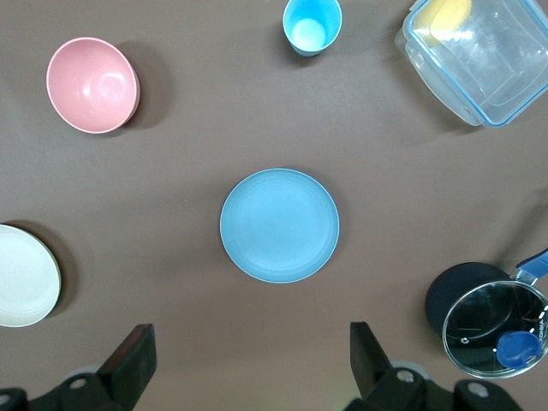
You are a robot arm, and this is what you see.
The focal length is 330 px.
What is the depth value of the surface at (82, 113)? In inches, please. I'd estimate 20.5 inches.
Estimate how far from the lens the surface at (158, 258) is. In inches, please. The depth is 23.6 inches.
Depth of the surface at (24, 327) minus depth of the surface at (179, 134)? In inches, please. It's 3.4 inches deeper.
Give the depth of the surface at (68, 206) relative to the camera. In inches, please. It's roughly 23.1 inches from the lens.
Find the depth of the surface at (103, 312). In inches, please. About 24.7 inches from the camera.
